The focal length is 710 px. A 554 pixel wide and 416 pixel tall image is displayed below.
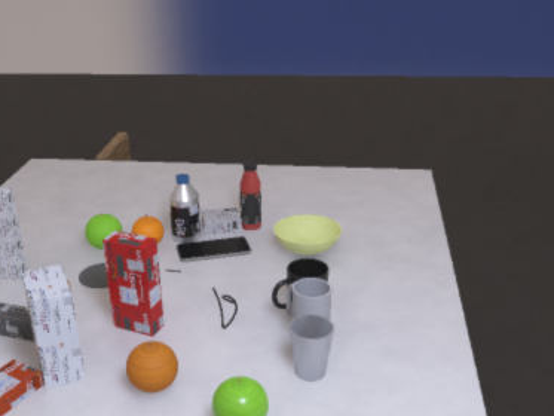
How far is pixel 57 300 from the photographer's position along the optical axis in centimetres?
105.4

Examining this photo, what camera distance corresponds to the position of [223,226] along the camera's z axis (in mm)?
1613

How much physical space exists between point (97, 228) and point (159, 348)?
1.628 ft

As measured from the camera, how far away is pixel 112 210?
173.6 cm

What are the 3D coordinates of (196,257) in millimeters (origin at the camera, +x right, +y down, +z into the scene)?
(-171, 106, 1497)

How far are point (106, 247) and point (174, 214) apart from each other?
1.182ft

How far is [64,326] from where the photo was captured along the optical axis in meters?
1.076

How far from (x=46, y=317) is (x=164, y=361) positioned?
0.193 meters

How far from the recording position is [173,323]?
1285 mm

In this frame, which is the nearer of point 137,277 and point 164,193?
point 137,277

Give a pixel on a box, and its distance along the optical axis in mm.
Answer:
(54, 326), 1068 mm

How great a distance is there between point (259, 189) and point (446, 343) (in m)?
0.567

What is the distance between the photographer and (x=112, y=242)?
119.0 centimetres

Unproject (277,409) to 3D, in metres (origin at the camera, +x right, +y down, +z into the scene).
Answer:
(0.000, 0.309, 1.073)

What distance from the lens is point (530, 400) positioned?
2.136 meters

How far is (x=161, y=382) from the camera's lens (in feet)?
3.516
